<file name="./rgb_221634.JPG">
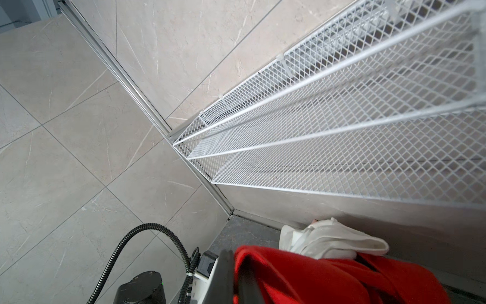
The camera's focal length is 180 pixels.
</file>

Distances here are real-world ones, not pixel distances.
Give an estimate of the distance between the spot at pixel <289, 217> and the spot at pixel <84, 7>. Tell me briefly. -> About 87.1 centimeters apart.
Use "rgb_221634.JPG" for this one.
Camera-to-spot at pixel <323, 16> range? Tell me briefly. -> About 21.8 centimeters from the camera.
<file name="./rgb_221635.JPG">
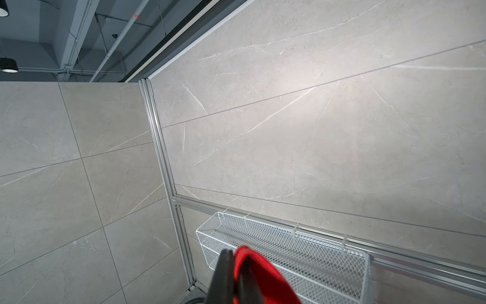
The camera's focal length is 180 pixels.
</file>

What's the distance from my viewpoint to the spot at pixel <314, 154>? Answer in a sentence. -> It's roughly 40.7 centimeters from the lens.
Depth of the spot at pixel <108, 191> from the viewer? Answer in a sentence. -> I'd say 68.3 centimeters.
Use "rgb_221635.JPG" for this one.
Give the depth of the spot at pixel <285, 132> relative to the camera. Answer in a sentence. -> I'd estimate 43.6 centimeters.
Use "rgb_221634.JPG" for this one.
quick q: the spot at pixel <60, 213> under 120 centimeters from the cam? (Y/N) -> Y
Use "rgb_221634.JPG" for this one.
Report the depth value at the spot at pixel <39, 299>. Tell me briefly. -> Roughly 50.2 centimeters.
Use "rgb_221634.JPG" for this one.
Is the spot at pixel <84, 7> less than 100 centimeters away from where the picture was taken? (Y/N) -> Y
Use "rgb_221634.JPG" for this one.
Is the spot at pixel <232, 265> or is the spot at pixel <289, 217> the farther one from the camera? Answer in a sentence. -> It's the spot at pixel <289, 217>.
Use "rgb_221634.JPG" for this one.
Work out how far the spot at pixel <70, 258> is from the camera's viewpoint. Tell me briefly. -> 54.8 centimeters, roughly.
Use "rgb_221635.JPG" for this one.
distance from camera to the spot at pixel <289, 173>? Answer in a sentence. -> Its depth is about 45.5 centimeters.
